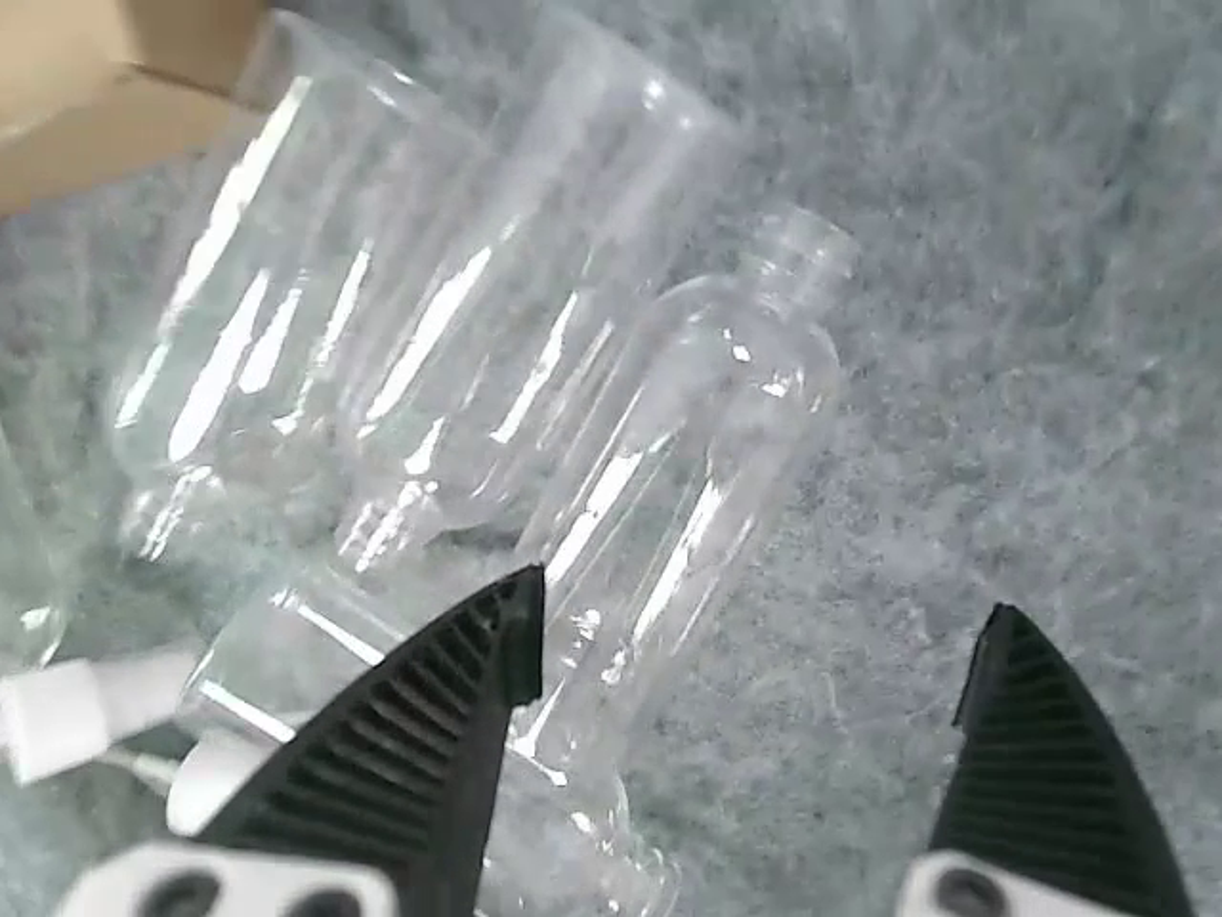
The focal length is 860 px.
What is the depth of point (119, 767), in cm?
21.7
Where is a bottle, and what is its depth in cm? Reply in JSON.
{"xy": [655, 511], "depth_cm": 18.9}
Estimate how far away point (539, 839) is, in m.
0.206
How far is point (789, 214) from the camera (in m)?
0.175
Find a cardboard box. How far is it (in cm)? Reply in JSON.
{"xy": [117, 86], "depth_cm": 13.9}
